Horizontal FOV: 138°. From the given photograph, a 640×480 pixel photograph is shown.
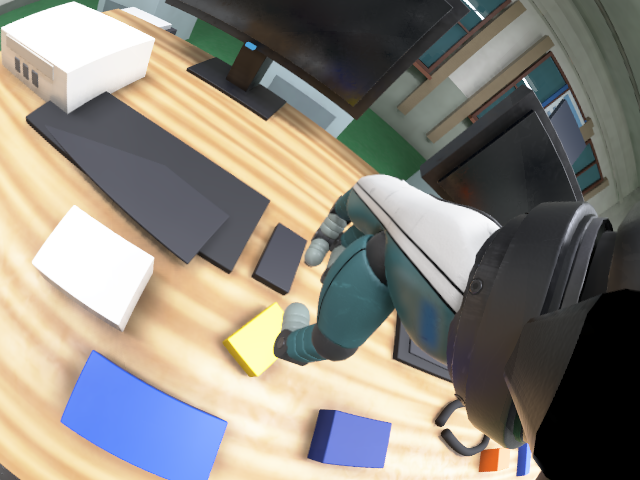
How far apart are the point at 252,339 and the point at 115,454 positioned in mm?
218

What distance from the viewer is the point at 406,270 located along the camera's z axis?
0.070m

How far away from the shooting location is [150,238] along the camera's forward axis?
315 millimetres

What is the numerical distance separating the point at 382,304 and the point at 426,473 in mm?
570

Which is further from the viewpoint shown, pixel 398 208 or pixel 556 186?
pixel 556 186

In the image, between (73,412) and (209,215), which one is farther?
(209,215)

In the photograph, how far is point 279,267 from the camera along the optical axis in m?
0.401

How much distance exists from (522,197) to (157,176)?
81.2cm

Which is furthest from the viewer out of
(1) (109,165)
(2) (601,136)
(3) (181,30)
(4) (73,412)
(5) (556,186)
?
(2) (601,136)

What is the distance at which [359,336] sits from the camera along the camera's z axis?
99 mm

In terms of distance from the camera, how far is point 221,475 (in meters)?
0.216

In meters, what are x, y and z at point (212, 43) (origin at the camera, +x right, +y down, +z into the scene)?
(-1.096, -2.003, 2.036)

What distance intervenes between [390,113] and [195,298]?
12.580ft

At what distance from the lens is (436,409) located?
0.468 metres

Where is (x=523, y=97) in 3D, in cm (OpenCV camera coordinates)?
(45.2, -31.6, 40.7)

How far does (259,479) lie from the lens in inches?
9.31

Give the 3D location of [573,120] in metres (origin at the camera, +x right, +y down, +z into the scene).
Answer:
(1.895, -0.893, 1.190)

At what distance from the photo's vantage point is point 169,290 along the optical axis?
0.990ft

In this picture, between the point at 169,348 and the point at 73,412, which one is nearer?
the point at 73,412

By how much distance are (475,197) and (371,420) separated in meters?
0.573

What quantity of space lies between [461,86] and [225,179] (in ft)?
12.745

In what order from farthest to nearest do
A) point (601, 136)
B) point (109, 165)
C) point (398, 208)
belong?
point (601, 136), point (109, 165), point (398, 208)

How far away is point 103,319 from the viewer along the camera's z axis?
0.715ft
